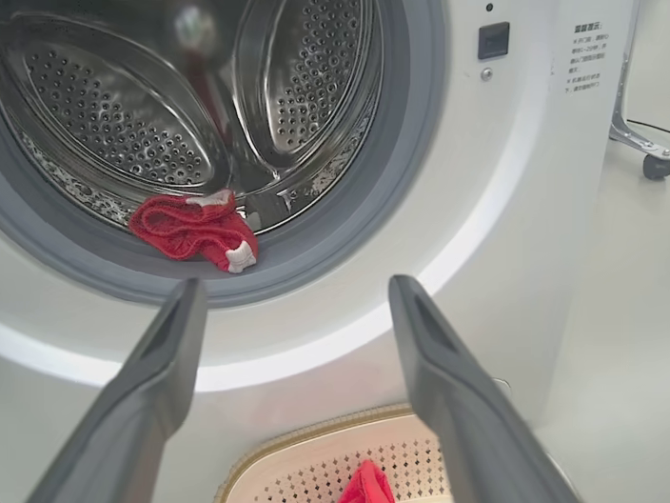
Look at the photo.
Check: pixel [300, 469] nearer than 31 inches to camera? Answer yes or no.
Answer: yes
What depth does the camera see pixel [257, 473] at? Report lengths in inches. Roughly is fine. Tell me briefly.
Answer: The camera is 17 inches from pixel [257, 473].
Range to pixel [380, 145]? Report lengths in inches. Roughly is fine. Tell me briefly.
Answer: 13 inches or so.
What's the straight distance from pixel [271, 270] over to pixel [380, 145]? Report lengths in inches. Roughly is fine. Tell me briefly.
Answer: roughly 5 inches
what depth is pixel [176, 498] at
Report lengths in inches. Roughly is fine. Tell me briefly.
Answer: Pixel [176, 498] sits about 18 inches away.
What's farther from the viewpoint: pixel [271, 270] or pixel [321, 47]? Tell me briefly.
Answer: Farther: pixel [321, 47]
